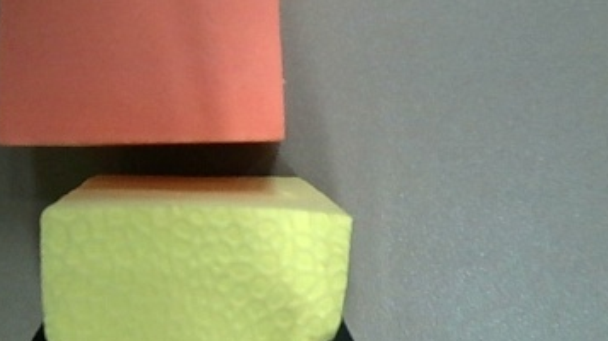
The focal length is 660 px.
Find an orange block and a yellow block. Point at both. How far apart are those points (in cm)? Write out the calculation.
Orange block: pixel (138, 23), depth ≈ 13.3 cm
Yellow block: pixel (195, 290), depth ≈ 12.3 cm
Offset across the image ≈ 5.2 cm
Depth offset = 13.3 - 12.3 = 1.0 cm
Straight-line distance = √(offset across the image² + depth offset²) = √(5.2² + 1.0²) = 5.3 cm
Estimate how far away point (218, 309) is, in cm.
12.3
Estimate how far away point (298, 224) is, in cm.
12.3
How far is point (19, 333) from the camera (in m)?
0.186
